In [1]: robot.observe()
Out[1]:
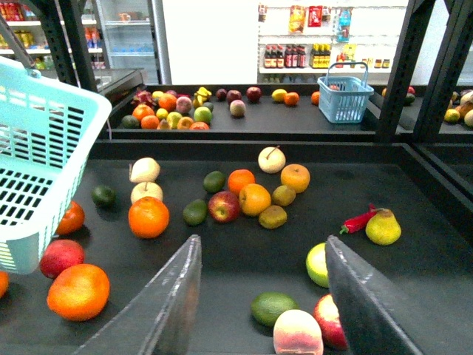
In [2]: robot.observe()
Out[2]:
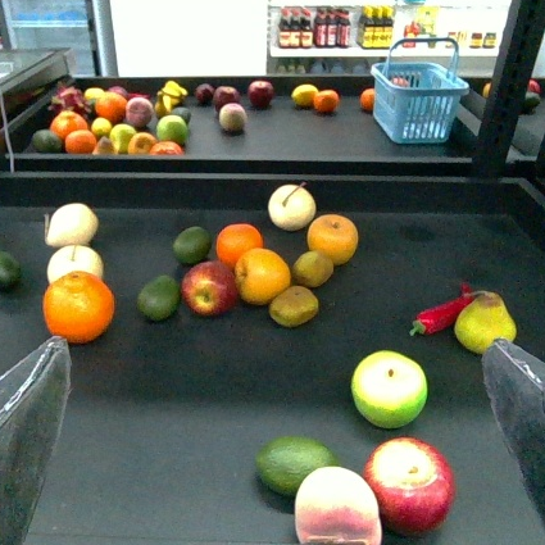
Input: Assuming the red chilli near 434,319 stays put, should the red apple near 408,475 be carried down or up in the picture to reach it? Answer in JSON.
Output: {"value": "up"}
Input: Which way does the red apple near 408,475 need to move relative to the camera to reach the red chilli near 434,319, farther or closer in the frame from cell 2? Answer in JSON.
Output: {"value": "farther"}
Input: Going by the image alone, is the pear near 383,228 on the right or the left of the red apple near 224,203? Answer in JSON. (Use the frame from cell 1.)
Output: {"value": "right"}
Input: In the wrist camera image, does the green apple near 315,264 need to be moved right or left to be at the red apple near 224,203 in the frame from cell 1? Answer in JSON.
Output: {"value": "left"}
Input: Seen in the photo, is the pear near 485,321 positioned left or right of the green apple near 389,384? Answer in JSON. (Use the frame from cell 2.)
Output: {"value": "right"}
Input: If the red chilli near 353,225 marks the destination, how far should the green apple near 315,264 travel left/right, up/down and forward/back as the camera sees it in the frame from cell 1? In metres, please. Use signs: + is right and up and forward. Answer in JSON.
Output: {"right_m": 0.130, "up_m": 0.055, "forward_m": 0.142}
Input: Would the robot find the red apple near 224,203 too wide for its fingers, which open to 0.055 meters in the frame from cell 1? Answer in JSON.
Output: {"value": true}
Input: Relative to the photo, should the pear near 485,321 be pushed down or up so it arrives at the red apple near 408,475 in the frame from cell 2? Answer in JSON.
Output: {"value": "down"}
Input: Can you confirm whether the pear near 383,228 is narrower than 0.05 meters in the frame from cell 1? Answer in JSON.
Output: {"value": false}
